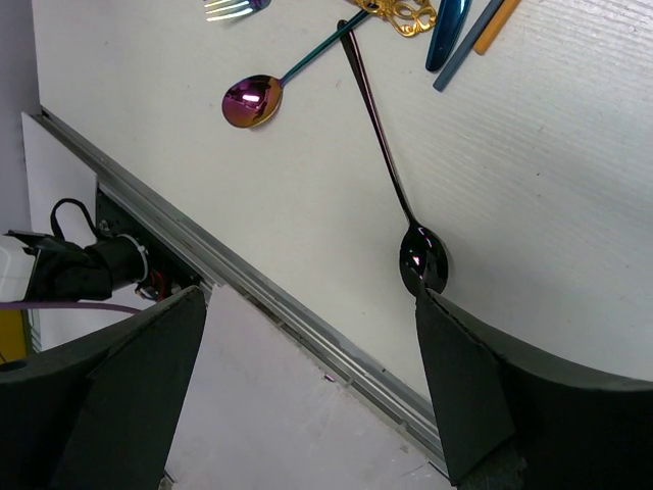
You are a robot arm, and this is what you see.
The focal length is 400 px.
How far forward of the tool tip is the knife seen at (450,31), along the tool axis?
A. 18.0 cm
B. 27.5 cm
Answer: A
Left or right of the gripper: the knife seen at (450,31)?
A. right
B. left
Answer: A
